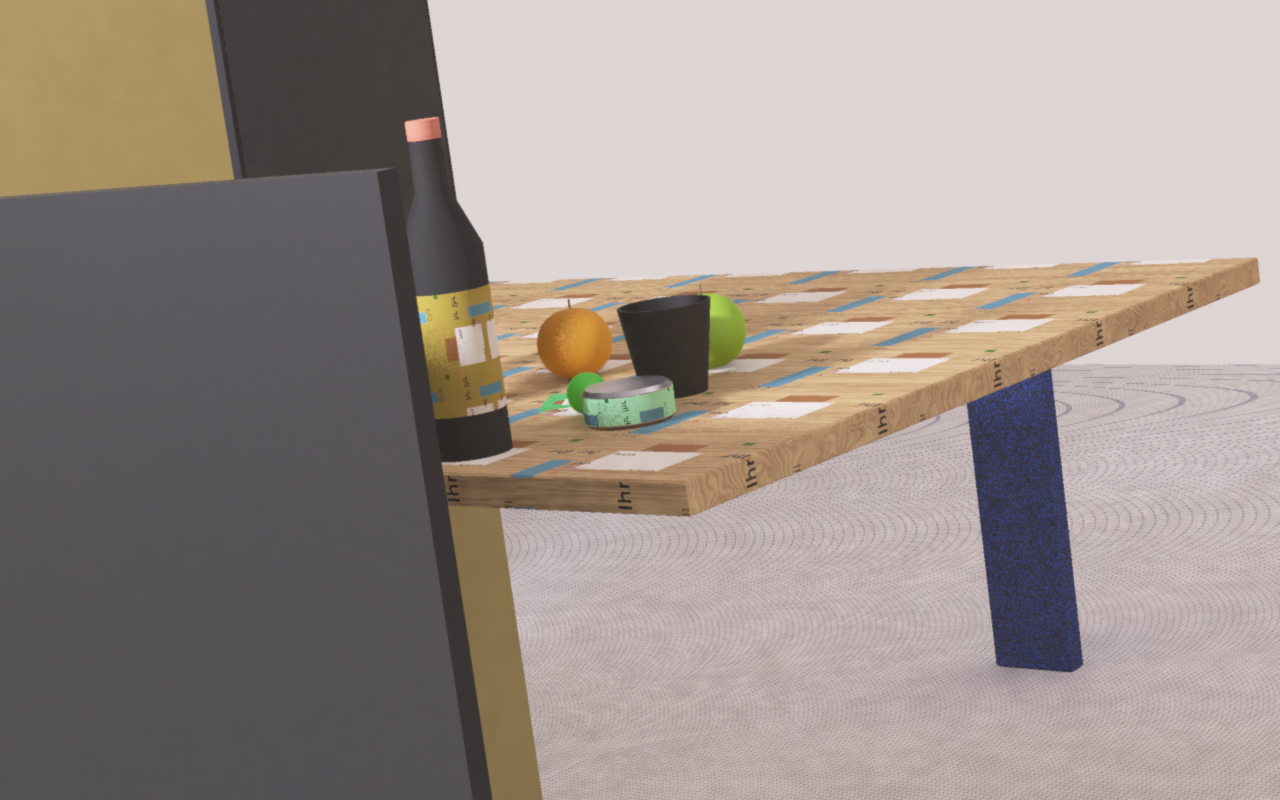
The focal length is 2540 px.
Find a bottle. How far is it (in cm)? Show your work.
Location: (454, 309)
Opposite edges: (427, 118), (478, 458)
Span in pixels = √((478 − 427)² + (458 − 118)²) = 344 px
Actual span ≈ 30.2 cm
Depth = focal length × actual span / span in pixels = 2540 × 30.2 / 344 = 223.0 cm
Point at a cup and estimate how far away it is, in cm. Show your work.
Location: (670, 340)
Opposite edges: (627, 347), (708, 347)
Span in pixels = 708 − 627 = 81 px
Actual span ≈ 7.7 cm
Depth = focal length × actual span / span in pixels = 2540 × 7.7 / 81 = 241.5 cm
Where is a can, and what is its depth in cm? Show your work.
Location: (628, 403)
Opposite edges: (583, 409), (673, 396)
Span in pixels = √((673 − 583)² + (409 − 396)²) = 91 px
Actual span ≈ 8.3 cm
Depth = focal length × actual span / span in pixels = 2540 × 8.3 / 91 = 231.7 cm
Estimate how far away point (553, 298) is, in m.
3.280
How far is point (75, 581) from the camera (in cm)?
208.3
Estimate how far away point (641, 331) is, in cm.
240.7
